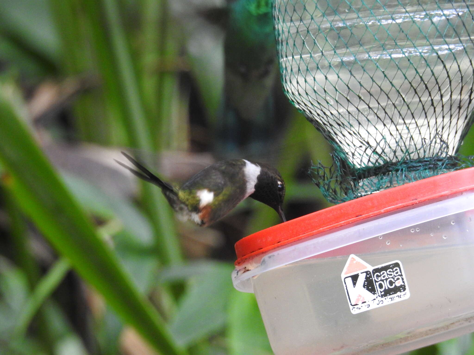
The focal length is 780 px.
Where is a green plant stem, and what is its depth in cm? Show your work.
Location: (41, 295)
Edge pixels: (14, 335), (65, 260)
Size in the image = √((65 - 14)² + (335 - 260)²) = 91 px
Real size ≈ 6.0 cm
Distance from the camera = focal length · real size / size in the image = 780 · 6.0 / 91 = 51.4 cm
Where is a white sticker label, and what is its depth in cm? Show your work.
Location: (373, 284)
Edge pixels: (342, 282), (407, 285)
Size in the image = √((407 - 342)² + (285 - 282)²) = 65 px
Real size ≈ 2.1 cm
Distance from the camera = focal length · real size / size in the image = 780 · 2.1 / 65 = 25.2 cm
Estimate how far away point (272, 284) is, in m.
0.26
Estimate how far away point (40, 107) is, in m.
0.62
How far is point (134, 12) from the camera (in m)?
0.69
